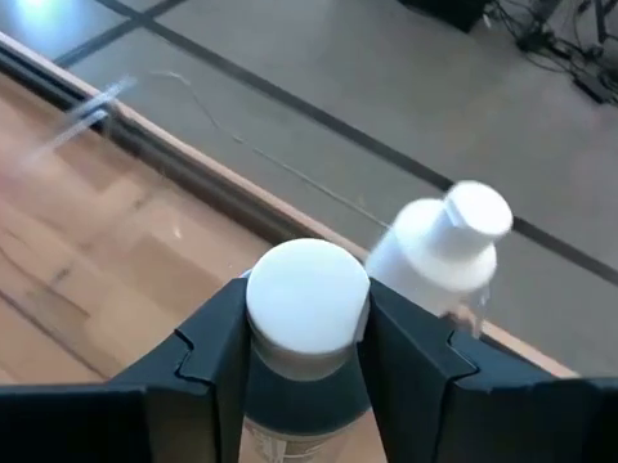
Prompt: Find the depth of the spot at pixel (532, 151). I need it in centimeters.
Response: 191.4

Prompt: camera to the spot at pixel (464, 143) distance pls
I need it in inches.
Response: 72.5

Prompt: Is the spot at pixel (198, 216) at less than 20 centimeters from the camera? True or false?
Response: False

